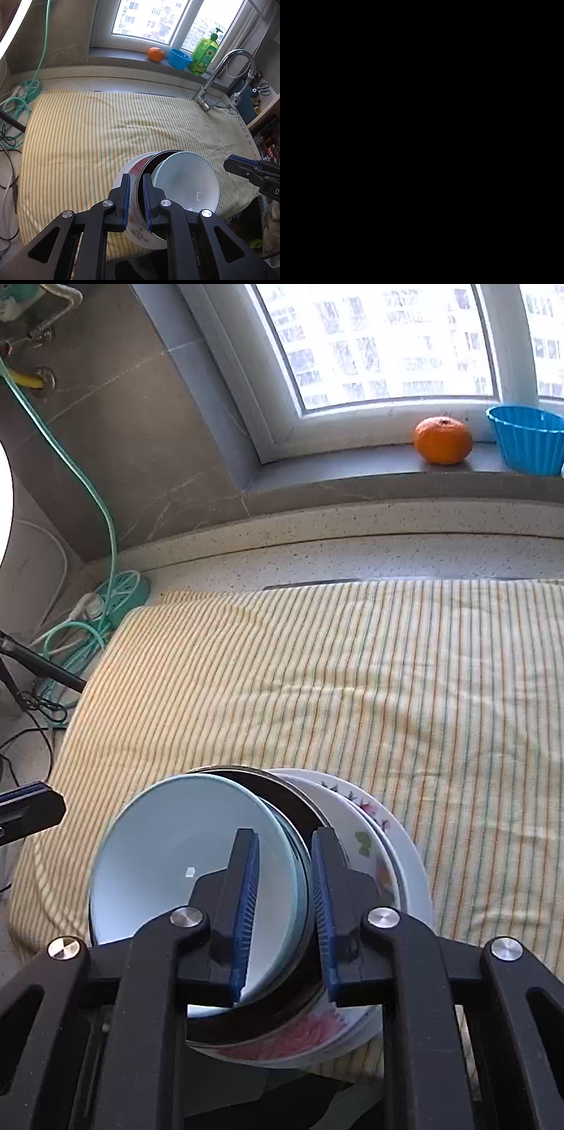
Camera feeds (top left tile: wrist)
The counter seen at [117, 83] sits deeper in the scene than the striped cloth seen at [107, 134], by 177 mm.
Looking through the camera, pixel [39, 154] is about 226 mm away.
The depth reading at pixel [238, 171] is 135 mm.
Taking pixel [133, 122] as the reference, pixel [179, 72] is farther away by 196 mm.
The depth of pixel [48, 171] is 219 mm.
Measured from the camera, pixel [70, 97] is 335 mm away.
